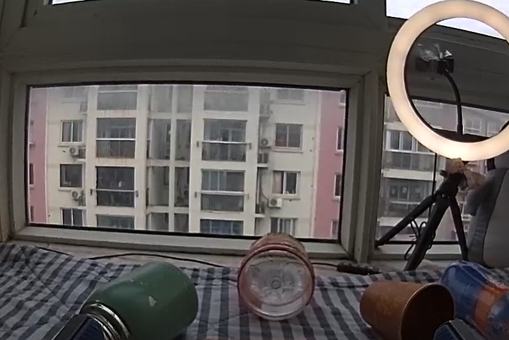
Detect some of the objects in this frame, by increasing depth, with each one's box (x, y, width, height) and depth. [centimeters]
clear pink bottle: [237, 233, 78, 87]; 43.5 cm
black tripod: [375, 51, 109, 220]; 63.0 cm

